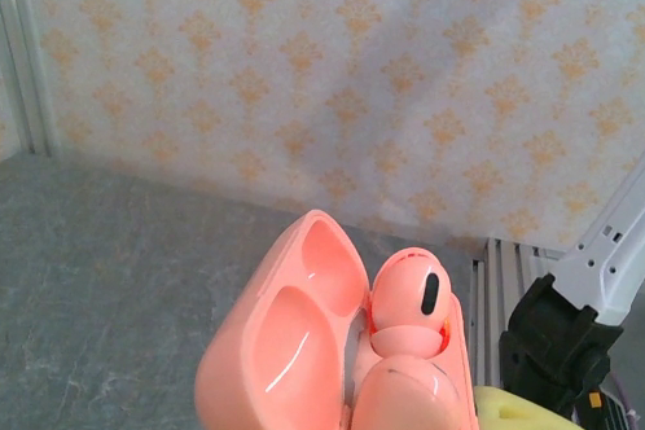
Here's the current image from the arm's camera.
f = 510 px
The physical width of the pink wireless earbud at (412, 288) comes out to 14 mm.
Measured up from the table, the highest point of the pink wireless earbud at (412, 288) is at 350 mm.
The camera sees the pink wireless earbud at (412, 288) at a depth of 91 mm.
